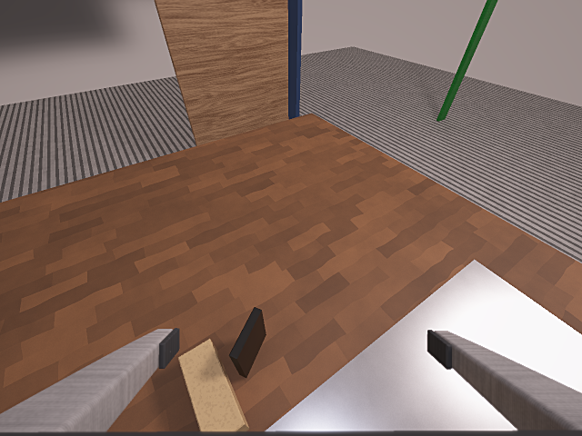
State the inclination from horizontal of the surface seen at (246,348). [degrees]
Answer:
about 89°
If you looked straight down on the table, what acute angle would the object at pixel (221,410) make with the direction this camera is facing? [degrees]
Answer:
about 33°
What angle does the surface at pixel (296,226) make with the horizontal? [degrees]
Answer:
about 0°
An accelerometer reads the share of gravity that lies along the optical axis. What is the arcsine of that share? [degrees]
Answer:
about 45°
